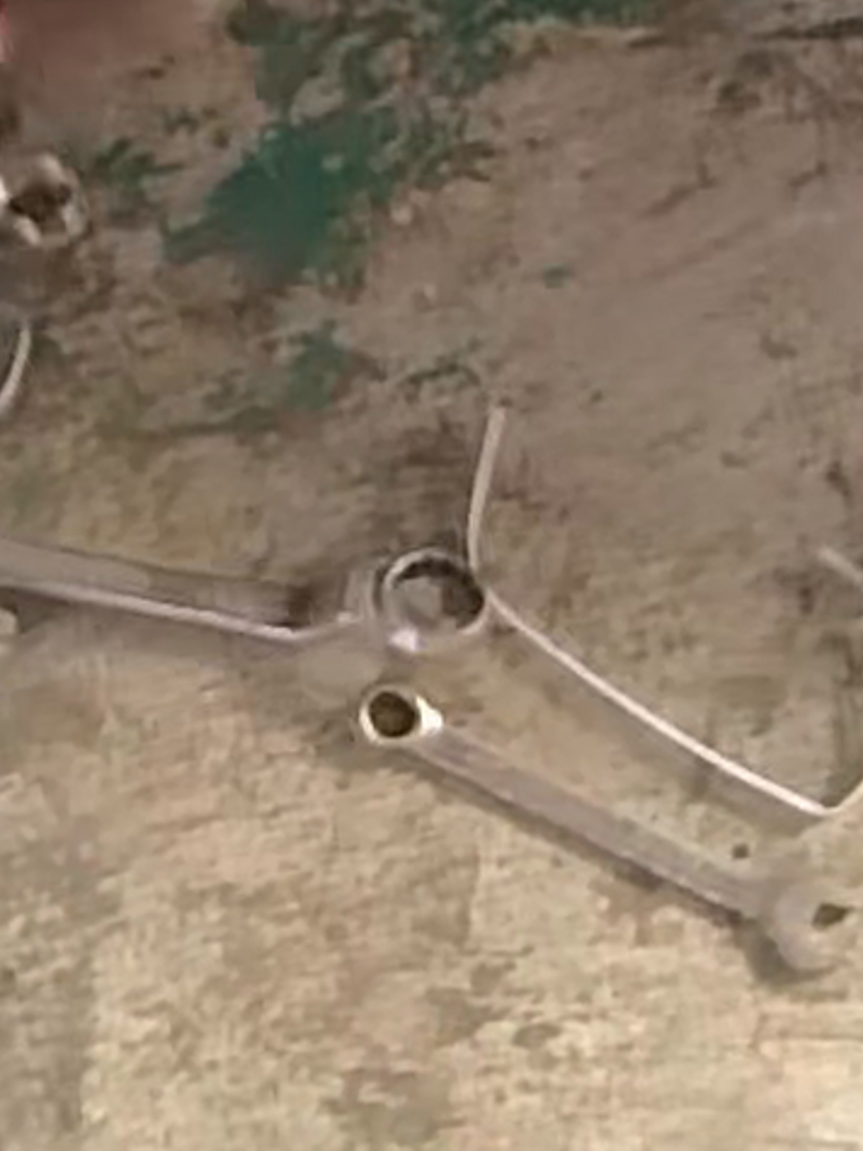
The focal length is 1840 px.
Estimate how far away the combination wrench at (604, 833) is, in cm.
51.0
